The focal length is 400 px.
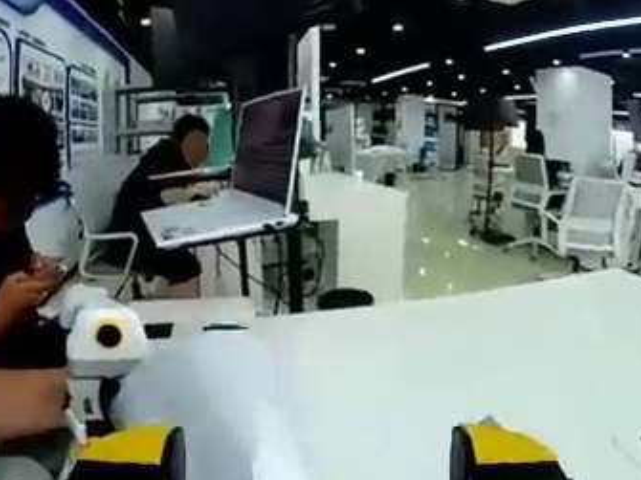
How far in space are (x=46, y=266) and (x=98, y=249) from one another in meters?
1.336

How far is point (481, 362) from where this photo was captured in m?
0.515

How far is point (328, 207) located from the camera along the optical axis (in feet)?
7.228

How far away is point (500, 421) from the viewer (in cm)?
38.9

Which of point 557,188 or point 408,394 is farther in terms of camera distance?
point 557,188

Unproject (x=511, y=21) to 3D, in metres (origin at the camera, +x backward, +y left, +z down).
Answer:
(-4.118, -2.408, -2.755)

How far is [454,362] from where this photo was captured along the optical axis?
1.714 ft

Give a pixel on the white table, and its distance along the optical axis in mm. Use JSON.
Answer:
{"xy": [506, 358], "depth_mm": 519}

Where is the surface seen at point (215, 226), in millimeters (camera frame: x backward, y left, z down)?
(-712, 190, -25)

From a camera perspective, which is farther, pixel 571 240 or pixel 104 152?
pixel 104 152

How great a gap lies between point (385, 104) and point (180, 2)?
16.068ft

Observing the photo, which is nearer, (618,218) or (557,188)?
(618,218)

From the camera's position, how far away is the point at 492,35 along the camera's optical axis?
182.02 inches

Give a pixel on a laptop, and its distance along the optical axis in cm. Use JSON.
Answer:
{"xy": [259, 157], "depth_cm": 86.5}

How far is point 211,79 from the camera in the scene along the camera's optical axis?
1528 millimetres

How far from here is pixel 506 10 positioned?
12.476 ft

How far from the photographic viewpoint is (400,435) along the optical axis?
0.383 m

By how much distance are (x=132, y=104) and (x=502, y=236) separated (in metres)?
4.902

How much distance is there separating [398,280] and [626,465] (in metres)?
1.986
